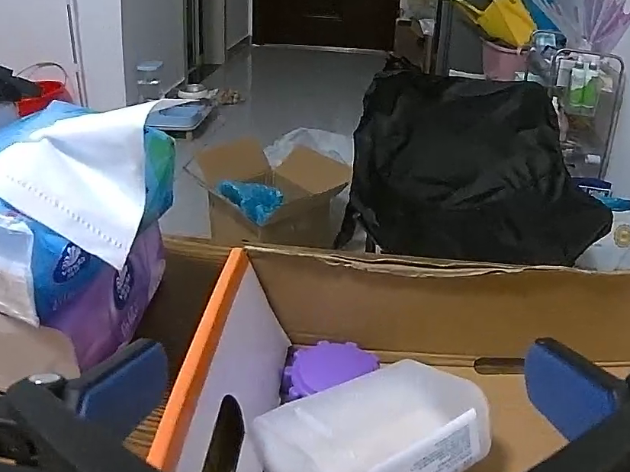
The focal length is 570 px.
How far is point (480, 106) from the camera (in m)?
1.327
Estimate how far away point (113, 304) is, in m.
0.285
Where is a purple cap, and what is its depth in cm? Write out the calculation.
Position in the image: (318, 367)
Edge pixels: (283, 379), (365, 350)
Apparent span = sqrt((365 - 283)**2 + (379 - 350)**2) = 87 px
Actual span ~ 4.5 cm
Distance = focal length * actual span / apparent span = 570 * 4.5 / 87 = 29.5 cm
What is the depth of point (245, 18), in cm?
433.5
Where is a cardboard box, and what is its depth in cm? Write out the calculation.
Position in the image: (310, 178)
Edge pixels: (207, 190), (336, 194)
Apparent span = sqrt((336 - 207)**2 + (194 - 190)**2) = 129 px
Actual span ~ 37.9 cm
Distance = focal length * actual span / apparent span = 570 * 37.9 / 129 = 167.5 cm
